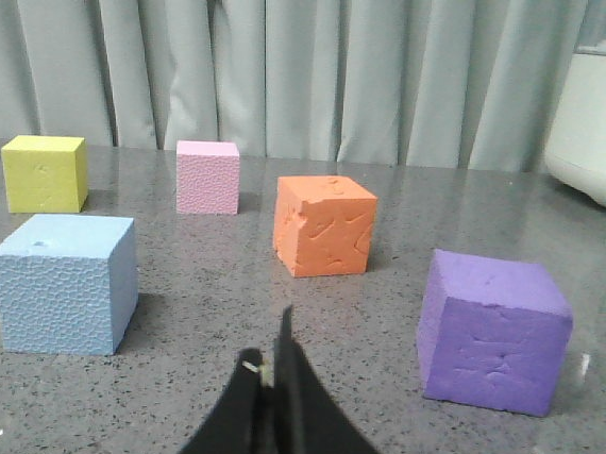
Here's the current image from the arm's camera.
Q: If a robot cleared objects in order of distance from the camera, farthest first, would the purple cube at <495, 321> be cleared before the orange cube at <323, 212>?
A: no
Q: If the image's left-right axis were reversed, which side of the orange cube at <323, 212> would the purple cube at <495, 321> be on: left or right?
A: left
Q: To set a sponge in the opposite half of the image from the purple cube at <495, 321>, should the robot put it in the left or right half?
A: left
